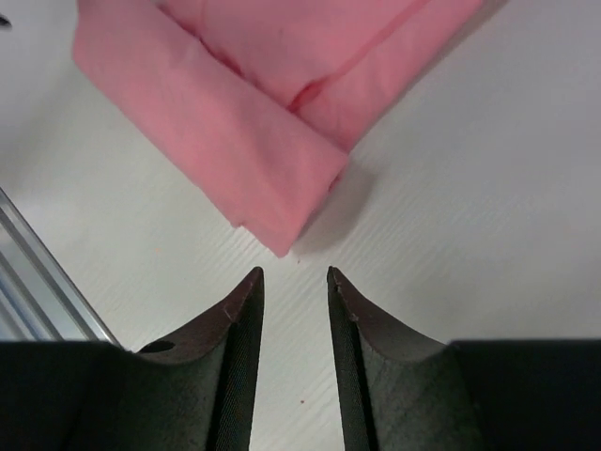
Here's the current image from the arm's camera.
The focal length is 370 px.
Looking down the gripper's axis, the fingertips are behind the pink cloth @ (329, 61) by 15 centimetres.
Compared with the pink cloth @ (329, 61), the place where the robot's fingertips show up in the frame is lower.
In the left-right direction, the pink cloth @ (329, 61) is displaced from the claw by 2 centimetres to the right.
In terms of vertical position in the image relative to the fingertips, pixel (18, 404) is further down.
